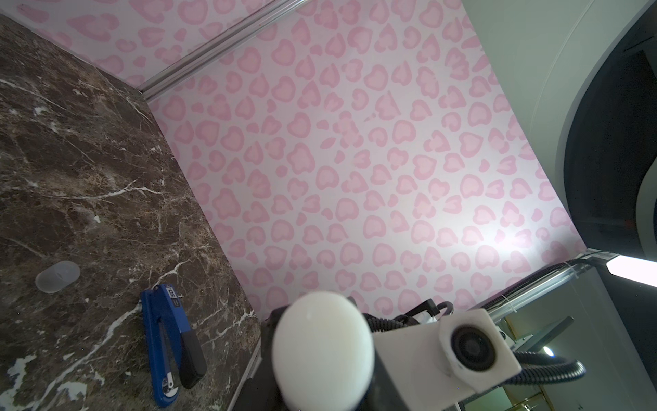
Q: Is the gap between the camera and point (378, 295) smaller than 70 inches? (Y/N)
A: Y
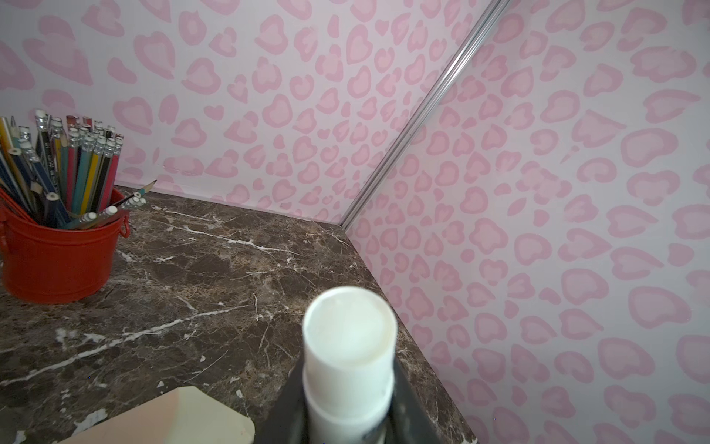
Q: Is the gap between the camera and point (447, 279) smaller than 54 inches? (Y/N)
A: Y
